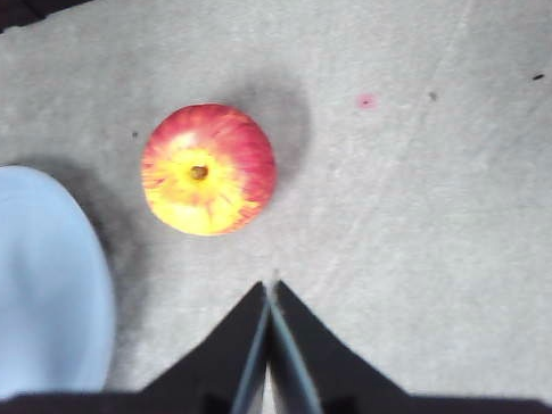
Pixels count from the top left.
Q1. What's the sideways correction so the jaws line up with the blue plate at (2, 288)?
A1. left: 202mm

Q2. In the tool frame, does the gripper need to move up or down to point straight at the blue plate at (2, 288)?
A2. down

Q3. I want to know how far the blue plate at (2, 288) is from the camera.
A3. approx. 389mm

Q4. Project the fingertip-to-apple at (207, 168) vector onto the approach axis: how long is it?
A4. approx. 144mm

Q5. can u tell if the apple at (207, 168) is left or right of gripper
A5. left

